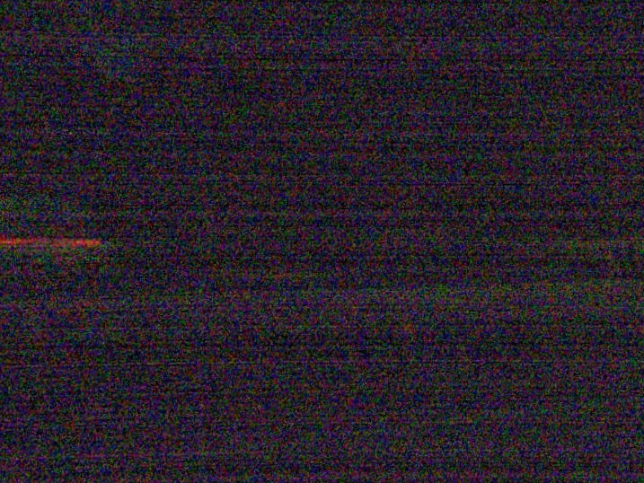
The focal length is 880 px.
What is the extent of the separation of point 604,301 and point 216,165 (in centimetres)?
2921

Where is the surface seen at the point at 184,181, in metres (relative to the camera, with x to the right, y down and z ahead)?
(-5.09, -2.23, 35.33)

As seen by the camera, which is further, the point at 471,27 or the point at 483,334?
the point at 471,27

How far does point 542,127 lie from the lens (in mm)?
34260

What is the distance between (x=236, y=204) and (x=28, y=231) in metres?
20.4

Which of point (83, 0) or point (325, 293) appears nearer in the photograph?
point (325, 293)

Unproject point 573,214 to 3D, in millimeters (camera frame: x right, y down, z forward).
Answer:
(10125, -1050, 34565)

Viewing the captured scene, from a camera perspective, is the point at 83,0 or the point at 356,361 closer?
the point at 356,361

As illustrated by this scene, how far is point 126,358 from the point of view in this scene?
6.52 m

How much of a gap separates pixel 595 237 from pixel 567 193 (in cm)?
208

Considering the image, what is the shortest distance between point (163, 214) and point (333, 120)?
708cm

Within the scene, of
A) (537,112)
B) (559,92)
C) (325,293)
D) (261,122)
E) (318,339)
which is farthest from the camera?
(261,122)

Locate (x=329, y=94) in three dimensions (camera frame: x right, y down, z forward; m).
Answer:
(0.33, -5.37, 33.91)

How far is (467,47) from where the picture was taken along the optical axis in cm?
3542

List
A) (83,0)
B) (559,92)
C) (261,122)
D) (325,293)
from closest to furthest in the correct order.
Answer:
(325,293) → (559,92) → (261,122) → (83,0)

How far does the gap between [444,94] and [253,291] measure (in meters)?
29.8

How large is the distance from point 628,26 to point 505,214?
926 cm

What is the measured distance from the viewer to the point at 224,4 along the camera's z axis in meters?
55.8

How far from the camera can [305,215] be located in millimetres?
31090

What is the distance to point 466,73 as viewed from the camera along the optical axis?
35693 millimetres

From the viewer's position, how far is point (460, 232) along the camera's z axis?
33.9 meters

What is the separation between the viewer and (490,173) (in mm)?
34121

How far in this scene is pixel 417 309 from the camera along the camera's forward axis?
23.5 feet
